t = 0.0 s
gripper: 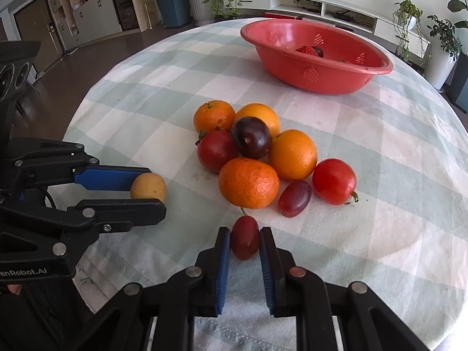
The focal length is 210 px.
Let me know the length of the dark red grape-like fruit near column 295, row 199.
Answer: 2.8 cm
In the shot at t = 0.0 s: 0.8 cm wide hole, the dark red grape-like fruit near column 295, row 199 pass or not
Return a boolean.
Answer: false
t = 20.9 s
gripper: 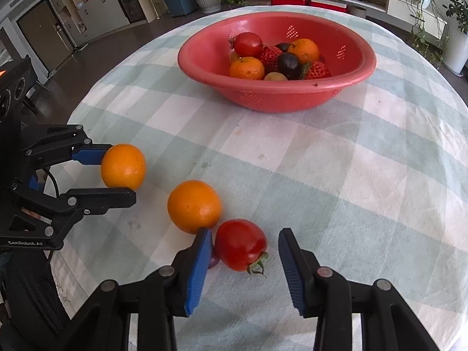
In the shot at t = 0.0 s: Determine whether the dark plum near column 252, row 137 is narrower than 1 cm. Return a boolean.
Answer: false
